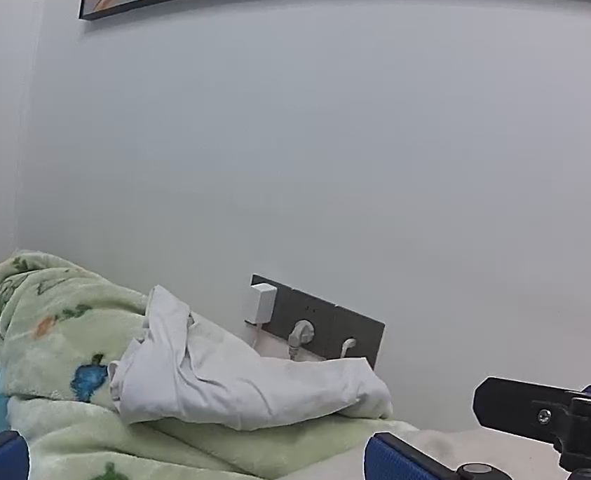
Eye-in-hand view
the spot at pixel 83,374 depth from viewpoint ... 585 mm
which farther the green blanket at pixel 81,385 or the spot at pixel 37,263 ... the spot at pixel 37,263
